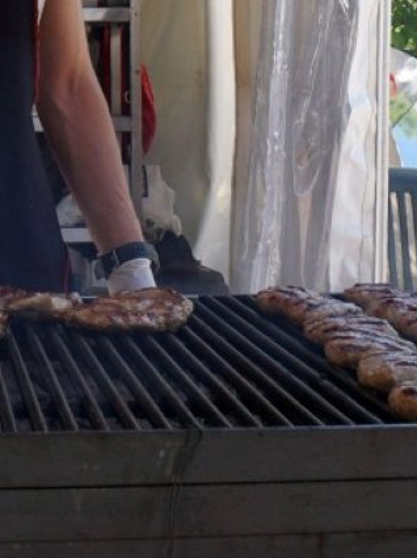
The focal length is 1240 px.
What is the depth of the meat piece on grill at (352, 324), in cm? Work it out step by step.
Opposite edges: (304, 334), (395, 329)
Actual size ≈ 20.0 cm
Size in pixels = √((395 - 304)² + (334 - 329)²) = 91 px
Distance from the camera = focal length · actual size / size in pixels = 1240 · 20.0 / 91 = 272.5 cm
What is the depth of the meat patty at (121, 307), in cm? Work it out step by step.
Opposite edges: (64, 315), (191, 315)
Actual size ≈ 28.6 cm
Size in pixels = 191 - 64 = 127 px
Distance from the camera = focal length · actual size / size in pixels = 1240 · 28.6 / 127 = 279.2 cm
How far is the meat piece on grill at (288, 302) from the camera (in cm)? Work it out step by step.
Opposite edges: (254, 298), (325, 297)
Actual size ≈ 17.1 cm
Size in pixels = √((325 - 254)² + (298 - 297)²) = 71 px
Distance from the camera = focal length · actual size / size in pixels = 1240 · 17.1 / 71 = 298.6 cm
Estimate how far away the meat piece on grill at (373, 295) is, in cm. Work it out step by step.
Opposite edges: (341, 293), (406, 294)
Actual size ≈ 16.4 cm
Size in pixels = √((406 - 341)² + (294 - 293)²) = 65 px
Distance from the camera = focal length · actual size / size in pixels = 1240 · 16.4 / 65 = 312.9 cm
